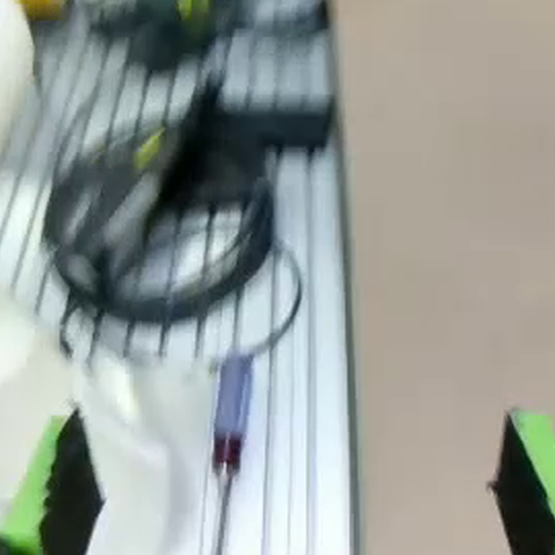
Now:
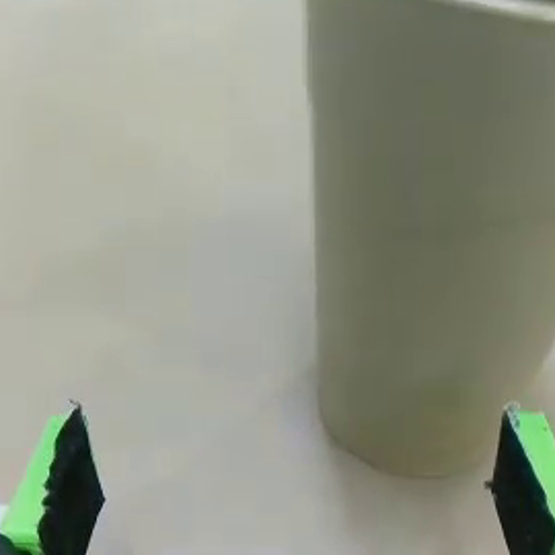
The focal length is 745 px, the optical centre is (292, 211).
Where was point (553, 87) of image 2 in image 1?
out of view
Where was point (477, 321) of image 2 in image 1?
out of view
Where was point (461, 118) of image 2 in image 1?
out of view
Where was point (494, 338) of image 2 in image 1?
out of view
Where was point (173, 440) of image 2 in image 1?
out of view
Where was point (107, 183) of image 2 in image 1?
out of view
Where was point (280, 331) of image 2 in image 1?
out of view
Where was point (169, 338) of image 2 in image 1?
out of view
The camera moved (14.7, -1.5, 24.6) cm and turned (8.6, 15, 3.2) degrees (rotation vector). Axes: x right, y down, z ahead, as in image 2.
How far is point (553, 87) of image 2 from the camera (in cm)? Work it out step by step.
In image 1: out of view, so can't triangulate
Estimated depth: about 11.5 cm
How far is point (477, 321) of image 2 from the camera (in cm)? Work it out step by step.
In image 1: out of view, so can't triangulate
Estimated depth: about 16.2 cm
